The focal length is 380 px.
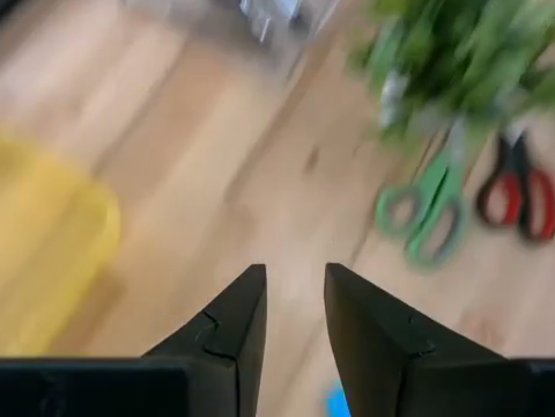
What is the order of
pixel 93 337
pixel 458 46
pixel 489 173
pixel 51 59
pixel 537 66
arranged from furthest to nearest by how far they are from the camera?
pixel 489 173 → pixel 51 59 → pixel 93 337 → pixel 537 66 → pixel 458 46

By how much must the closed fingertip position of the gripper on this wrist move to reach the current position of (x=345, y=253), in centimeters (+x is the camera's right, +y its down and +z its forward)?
(4.9, 1.6, 19.9)

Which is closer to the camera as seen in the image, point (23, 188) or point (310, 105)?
point (23, 188)

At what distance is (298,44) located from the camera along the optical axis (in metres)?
0.338

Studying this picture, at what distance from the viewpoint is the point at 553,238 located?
34.1cm

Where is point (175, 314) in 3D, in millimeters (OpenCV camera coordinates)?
(-77, 80, 279)

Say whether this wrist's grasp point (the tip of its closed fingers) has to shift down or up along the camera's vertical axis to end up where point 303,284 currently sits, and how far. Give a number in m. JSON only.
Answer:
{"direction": "down", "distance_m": 0.040}

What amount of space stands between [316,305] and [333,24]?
0.828 feet

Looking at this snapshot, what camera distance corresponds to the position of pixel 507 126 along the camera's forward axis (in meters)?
0.352

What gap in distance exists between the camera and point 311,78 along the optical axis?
33.4 centimetres

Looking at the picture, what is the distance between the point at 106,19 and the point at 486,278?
0.394 meters

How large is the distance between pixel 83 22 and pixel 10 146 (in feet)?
0.399

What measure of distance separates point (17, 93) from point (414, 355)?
348 millimetres

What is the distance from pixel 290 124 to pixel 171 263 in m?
0.152

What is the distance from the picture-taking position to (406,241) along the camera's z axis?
0.318 m

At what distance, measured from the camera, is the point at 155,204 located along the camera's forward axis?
0.292 metres

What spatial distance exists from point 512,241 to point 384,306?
317 mm

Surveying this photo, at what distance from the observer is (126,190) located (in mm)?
291

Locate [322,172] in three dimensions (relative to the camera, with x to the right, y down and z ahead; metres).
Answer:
(0.037, -0.031, 0.318)

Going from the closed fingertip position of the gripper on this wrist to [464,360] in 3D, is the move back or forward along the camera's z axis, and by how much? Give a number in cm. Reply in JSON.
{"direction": "back", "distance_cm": 5.4}

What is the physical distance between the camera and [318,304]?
297 millimetres

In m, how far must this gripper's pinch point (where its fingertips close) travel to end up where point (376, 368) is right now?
0.042

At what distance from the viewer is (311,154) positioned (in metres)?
0.320

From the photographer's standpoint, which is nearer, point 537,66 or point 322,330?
point 537,66

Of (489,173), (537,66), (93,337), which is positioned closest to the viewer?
(537,66)

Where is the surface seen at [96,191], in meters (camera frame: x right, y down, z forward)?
(-0.141, -0.013, 0.286)

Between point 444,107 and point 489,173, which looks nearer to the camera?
point 444,107
